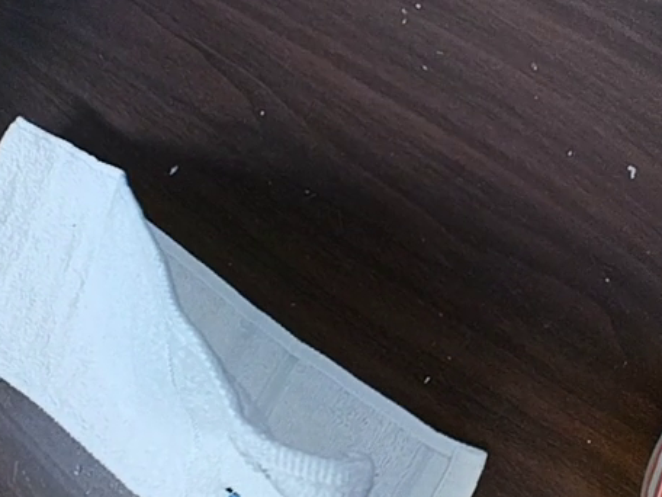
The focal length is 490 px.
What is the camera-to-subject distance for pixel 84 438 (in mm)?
211

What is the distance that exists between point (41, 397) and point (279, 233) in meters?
0.154

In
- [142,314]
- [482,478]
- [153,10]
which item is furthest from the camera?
[153,10]

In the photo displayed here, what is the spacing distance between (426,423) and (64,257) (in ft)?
0.621

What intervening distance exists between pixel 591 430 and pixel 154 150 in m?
0.251

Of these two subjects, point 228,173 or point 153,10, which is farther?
point 153,10

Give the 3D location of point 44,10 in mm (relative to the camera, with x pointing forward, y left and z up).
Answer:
(297, 214, 180)

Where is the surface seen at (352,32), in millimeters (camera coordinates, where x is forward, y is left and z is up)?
(240, -11, 112)

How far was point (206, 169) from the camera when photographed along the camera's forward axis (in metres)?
0.238

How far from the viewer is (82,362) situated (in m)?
0.215

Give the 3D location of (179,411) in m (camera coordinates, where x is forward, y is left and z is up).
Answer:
(0.196, 0.065, -0.069)

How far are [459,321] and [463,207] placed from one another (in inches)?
1.97

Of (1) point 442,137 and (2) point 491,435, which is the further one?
(1) point 442,137

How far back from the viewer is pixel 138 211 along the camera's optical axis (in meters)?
0.218

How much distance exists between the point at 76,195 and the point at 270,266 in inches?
4.24

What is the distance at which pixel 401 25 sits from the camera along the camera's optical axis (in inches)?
9.32

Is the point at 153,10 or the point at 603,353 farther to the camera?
the point at 153,10

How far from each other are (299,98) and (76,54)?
0.542ft

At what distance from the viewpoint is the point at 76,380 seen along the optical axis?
21.5 centimetres

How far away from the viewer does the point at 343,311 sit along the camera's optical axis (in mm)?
211

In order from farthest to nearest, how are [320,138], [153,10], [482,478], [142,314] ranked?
[153,10], [320,138], [142,314], [482,478]

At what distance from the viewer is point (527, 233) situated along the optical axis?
203 mm

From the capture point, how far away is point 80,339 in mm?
216
